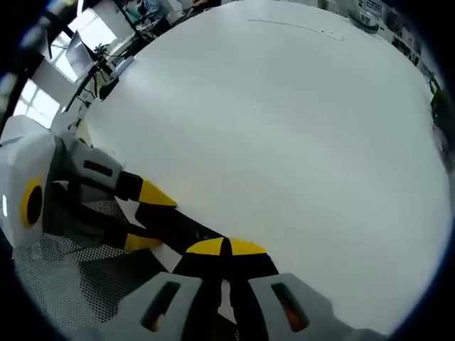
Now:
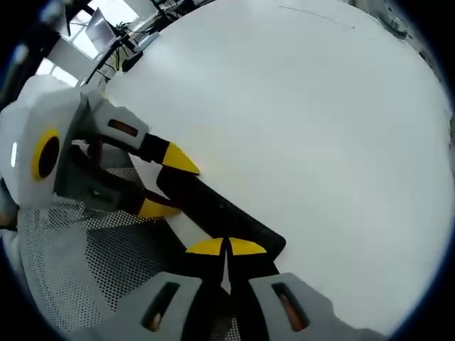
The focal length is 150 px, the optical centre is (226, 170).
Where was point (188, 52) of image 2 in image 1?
[160, 78]
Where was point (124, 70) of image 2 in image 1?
[102, 98]
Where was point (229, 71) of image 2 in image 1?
[198, 97]
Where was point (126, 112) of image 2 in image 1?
[100, 153]
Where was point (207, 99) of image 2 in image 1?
[178, 128]
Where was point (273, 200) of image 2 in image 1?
[249, 225]
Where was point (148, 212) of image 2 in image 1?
[133, 245]
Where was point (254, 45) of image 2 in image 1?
[222, 66]
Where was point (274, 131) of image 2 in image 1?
[244, 156]
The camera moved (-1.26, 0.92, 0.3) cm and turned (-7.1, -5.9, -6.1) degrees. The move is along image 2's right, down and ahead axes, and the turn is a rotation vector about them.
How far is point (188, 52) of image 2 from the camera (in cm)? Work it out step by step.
In image 1: (160, 78)
Lens distortion: too large to triangulate
Depth by eye ≈ 24.2 cm
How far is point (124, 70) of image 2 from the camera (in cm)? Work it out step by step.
In image 1: (102, 98)
Lens distortion: too large to triangulate
Depth by eye ≈ 34.2 cm
